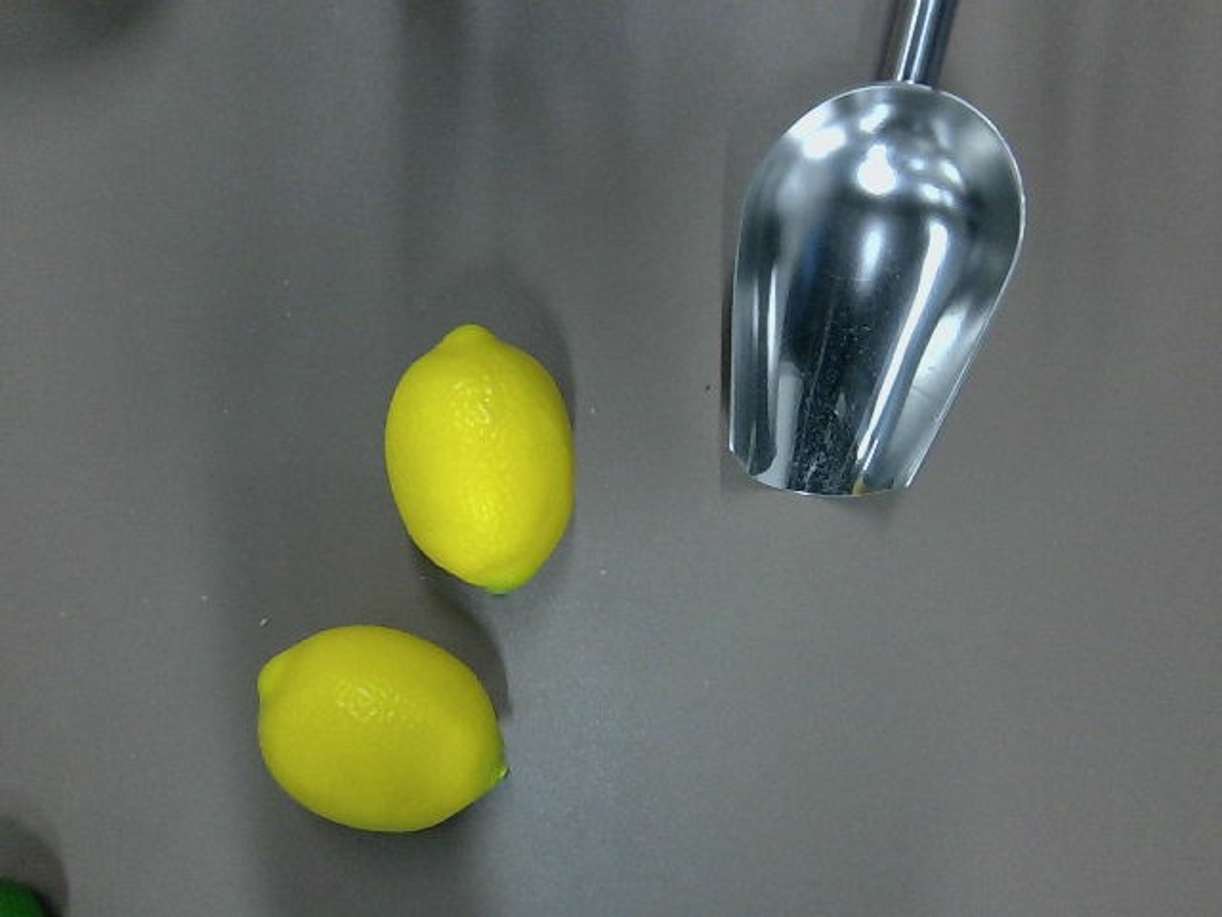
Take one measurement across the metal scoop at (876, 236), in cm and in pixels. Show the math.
True span ≈ 14.8 cm
Opposite edges: (771, 484), (939, 92)
Span in the image = √((939 − 771)² + (484 − 92)²) = 426 px
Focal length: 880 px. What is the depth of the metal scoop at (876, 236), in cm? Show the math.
Distance from the camera = focal length × true span ÷ span in the image = 880 × 14.8 ÷ 426 = 30.6 cm
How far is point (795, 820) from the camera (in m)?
0.365
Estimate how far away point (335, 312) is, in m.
0.339
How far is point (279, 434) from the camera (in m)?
0.343
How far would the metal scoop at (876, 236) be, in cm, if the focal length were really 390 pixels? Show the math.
Distance from the camera = focal length × true span ÷ span in the image = 390 × 14.8 ÷ 426 = 13.5 cm
